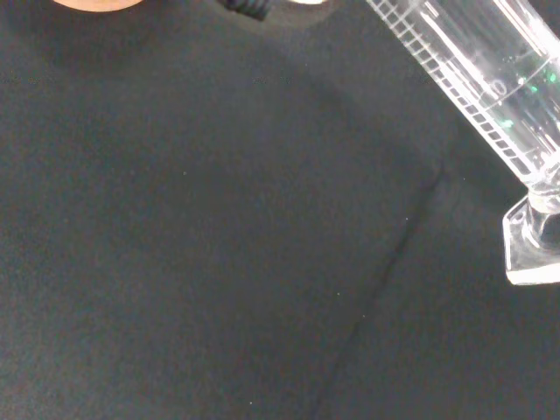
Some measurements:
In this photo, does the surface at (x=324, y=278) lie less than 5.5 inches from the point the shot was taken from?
no
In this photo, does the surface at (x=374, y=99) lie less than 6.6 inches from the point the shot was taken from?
no
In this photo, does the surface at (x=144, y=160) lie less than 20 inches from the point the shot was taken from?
yes
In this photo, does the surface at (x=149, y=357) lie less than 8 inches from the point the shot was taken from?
no
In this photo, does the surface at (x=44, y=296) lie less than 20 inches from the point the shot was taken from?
yes
